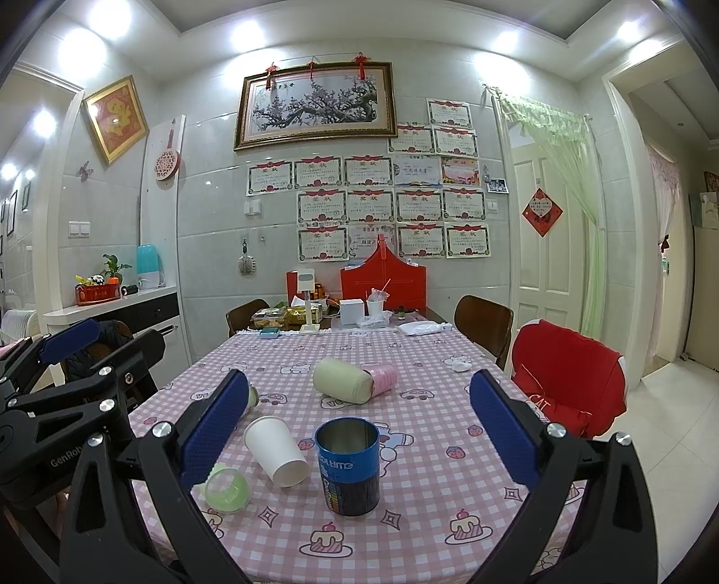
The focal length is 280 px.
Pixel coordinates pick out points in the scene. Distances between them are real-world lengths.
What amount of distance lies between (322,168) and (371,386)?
1.270 meters

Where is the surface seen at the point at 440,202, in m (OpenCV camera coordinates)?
(0.456, -0.506, 1.434)

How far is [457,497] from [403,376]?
370 mm

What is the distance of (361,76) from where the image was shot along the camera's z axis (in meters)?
1.300

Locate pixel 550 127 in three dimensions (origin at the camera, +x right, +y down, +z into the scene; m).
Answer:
(1.323, -1.140, 1.304)

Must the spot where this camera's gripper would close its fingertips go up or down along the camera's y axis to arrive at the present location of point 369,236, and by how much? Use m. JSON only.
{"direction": "up", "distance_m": 0.340}

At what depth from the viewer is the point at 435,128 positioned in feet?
4.487

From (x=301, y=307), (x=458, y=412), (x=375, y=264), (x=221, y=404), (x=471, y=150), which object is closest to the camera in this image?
(x=221, y=404)

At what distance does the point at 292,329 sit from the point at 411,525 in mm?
883

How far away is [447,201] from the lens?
1.432m

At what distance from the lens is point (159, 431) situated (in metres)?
0.061

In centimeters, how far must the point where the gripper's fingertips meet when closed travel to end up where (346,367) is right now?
39.9

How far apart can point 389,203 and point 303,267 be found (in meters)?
0.584

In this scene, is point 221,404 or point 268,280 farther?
point 268,280

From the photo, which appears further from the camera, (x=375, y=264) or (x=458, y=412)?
(x=375, y=264)

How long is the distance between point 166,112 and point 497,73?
7.800 feet

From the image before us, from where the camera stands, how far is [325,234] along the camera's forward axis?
146.4 cm

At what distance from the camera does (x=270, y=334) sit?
0.936 meters

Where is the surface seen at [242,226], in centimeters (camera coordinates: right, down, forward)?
(-65.4, -38.3, 145.8)

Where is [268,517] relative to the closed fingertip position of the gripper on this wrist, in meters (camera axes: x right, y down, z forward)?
(-0.104, 0.222, 0.101)

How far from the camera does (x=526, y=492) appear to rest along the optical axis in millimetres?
229

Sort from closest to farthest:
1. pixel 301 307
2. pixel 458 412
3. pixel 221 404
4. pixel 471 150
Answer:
pixel 221 404 → pixel 458 412 → pixel 301 307 → pixel 471 150

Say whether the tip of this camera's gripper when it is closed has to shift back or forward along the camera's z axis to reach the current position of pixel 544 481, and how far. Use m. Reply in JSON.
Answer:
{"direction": "back", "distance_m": 0.081}

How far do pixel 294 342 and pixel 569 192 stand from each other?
225.5cm

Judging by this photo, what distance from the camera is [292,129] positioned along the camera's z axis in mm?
1366

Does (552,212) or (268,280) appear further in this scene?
(552,212)

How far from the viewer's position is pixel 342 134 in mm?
1371
